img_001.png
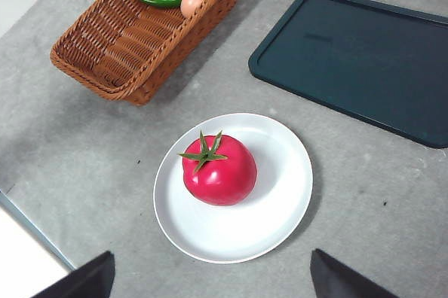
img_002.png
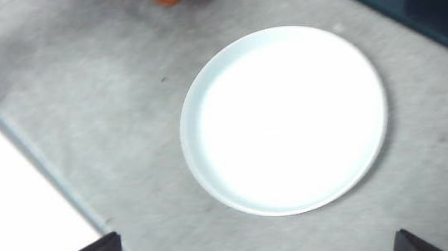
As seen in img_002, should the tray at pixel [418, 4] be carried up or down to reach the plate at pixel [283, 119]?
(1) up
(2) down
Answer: 2
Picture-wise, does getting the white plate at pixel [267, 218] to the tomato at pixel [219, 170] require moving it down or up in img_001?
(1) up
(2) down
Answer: 1
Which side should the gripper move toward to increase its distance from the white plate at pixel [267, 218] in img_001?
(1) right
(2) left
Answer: 2
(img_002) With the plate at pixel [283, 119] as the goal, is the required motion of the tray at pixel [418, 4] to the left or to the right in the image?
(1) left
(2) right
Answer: 1
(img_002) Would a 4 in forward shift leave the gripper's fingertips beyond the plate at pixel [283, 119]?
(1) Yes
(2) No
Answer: 2
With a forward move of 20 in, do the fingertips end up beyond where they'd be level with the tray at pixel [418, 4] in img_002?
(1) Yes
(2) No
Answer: 1
